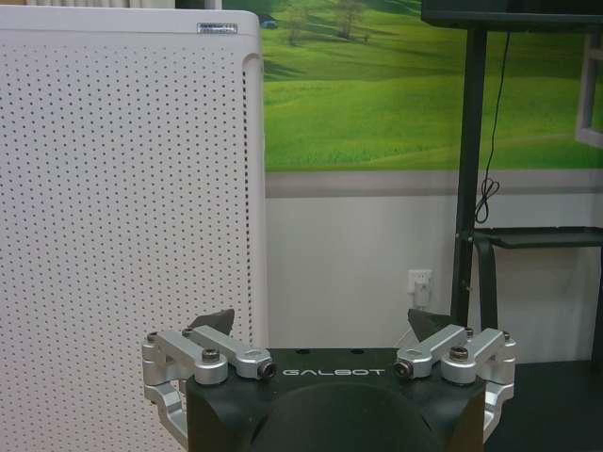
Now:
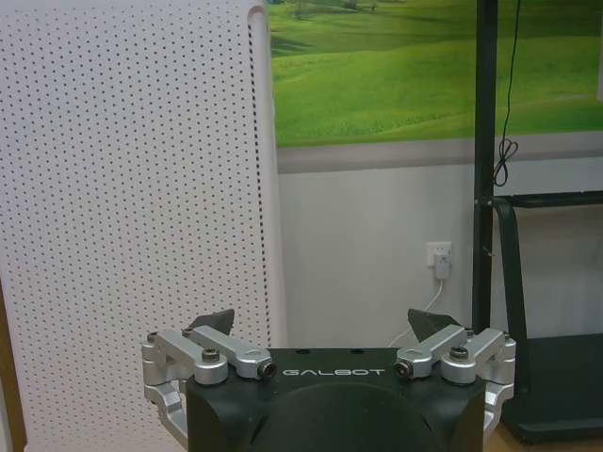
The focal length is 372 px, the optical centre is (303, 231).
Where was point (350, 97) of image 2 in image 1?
[340, 125]
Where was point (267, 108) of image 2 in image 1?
[258, 154]
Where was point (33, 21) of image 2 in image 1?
[21, 56]
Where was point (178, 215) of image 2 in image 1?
[165, 255]
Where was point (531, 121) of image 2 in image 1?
[513, 156]
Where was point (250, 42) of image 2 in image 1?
[243, 89]
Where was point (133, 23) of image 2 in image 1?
[126, 64]
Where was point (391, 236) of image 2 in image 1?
[374, 263]
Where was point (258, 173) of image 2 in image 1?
[247, 218]
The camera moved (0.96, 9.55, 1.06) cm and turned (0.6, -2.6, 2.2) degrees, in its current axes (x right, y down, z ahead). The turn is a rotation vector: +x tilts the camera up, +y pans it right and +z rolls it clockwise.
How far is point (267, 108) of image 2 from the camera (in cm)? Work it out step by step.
Match in image 1: (258, 154)
Lens distortion: small
Without the rotation = (258, 154) rotated by (-0.6, 2.6, -2.2) degrees = (272, 160)
Shift in y = 160 - 108 = 52 px
Pixels from centre = 160 - 231 = -71 px
Depth = (focal length * move down - pixels from centre * move ahead) / shift = (372 * 9.55 - (-71) * 1.06) / 52 = (3552.6 - (-75.26)) / 52 = 3627.86 / 52 = 69.8 cm
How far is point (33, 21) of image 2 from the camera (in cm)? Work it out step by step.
Match in image 1: (21, 56)
Lens distortion: small
Without the rotation = (21, 56) rotated by (-0.6, 2.6, -2.2) degrees = (42, 77)
Shift in y = 77 - 21 = 56 px
Pixels from centre = 77 - 231 = -154 px
Depth = (focal length * move down - pixels from centre * move ahead) / shift = (372 * 9.55 - (-154) * 1.06) / 56 = (3552.6 - (-163.24)) / 56 = 3715.84 / 56 = 66.4 cm
